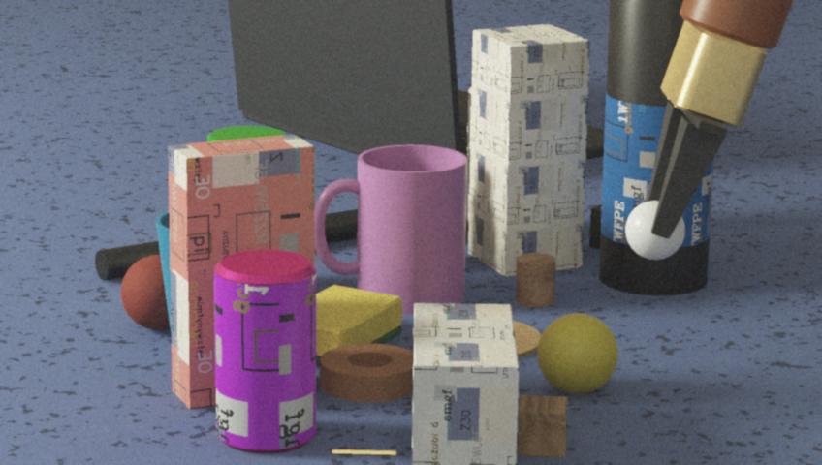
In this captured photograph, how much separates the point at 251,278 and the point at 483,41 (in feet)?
1.54

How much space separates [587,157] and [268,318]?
0.82m

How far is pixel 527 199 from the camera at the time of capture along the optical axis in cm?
186.1

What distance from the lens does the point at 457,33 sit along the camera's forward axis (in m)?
2.83

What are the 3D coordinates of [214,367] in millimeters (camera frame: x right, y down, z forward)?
(-134, 93, 1573)

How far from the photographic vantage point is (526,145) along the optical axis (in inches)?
72.72

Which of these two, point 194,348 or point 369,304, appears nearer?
point 194,348

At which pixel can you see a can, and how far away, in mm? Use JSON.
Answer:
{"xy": [266, 351], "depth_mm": 1474}

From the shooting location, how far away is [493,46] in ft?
6.06

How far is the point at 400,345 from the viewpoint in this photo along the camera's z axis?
67.24 inches

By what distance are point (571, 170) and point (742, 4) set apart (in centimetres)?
40.4

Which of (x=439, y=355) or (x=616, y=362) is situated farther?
(x=616, y=362)

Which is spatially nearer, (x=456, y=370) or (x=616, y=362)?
(x=456, y=370)

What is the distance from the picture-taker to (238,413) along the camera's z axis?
1.49m

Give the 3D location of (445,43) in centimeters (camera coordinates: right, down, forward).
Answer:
(3.1, -17.3, 209.0)

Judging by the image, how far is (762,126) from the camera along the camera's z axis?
7.818 feet

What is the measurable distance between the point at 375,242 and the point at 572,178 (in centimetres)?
19.6

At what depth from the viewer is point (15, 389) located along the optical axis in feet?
5.27
